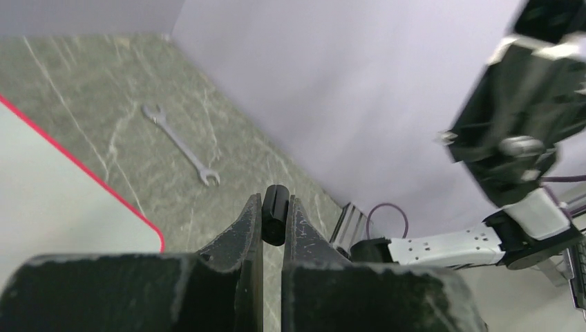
which one is more distant pixel (368, 52) or pixel (102, 84) pixel (368, 52)
How much distance separates the camera from the metal wrench at (180, 143)? (Unit: centimeters) 60.5
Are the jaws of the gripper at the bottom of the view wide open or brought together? Brought together, pinching an object
Pixel (490, 275) vs pixel (173, 115): is the first one farther from the camera? Answer yes or no. yes
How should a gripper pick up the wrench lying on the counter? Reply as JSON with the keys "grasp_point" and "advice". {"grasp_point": "middle of the handle", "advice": "Close the jaws across the narrow handle and lift straight up so it stays balanced."}
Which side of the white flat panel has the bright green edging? The edging is red, not green
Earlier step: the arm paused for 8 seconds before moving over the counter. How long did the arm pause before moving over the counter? 8 seconds
